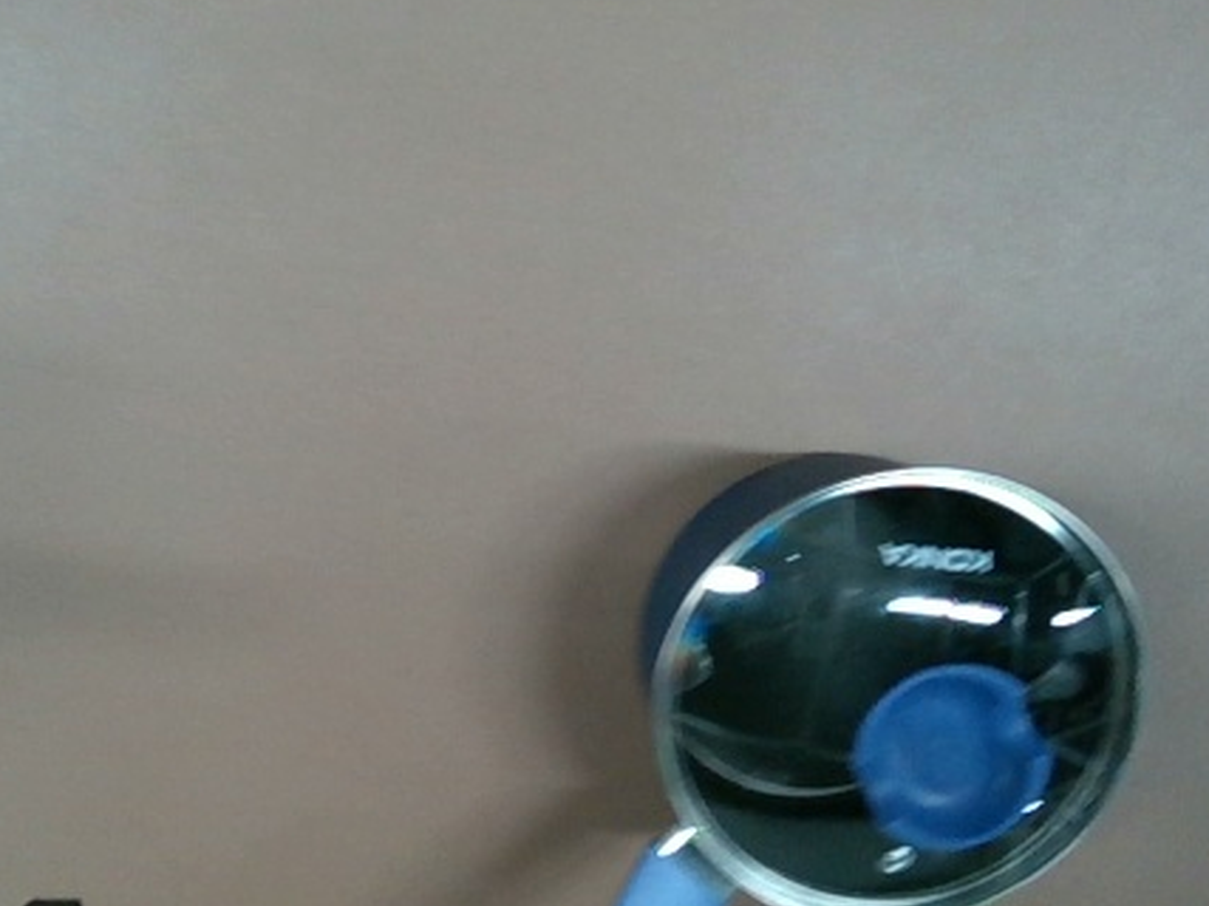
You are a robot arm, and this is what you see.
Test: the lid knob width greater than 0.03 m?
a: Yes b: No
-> a
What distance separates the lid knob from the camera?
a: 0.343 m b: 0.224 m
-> a
